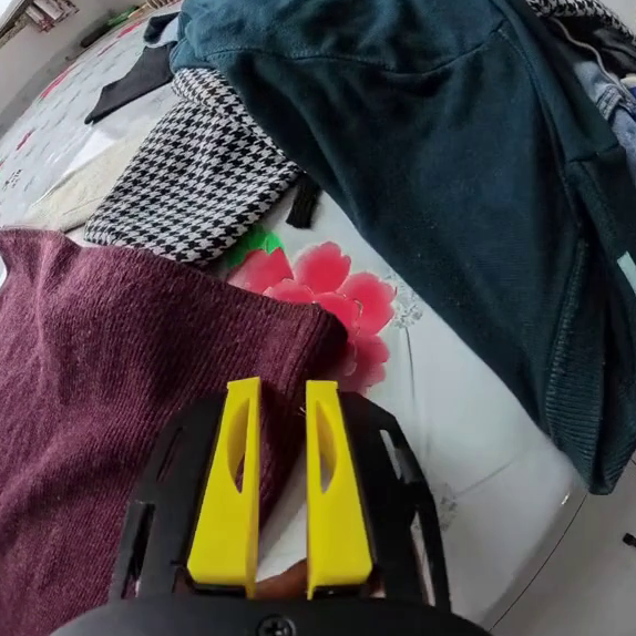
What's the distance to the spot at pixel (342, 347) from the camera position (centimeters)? About 19.2 centimeters.
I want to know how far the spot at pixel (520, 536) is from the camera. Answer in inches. About 5.1 inches.
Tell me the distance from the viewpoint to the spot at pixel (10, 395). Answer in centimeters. About 23.3 centimeters.
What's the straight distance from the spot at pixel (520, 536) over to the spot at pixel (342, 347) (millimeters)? About 158 millimeters.
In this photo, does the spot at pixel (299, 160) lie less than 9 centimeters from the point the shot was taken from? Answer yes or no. No.
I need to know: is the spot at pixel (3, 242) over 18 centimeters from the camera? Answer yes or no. Yes.
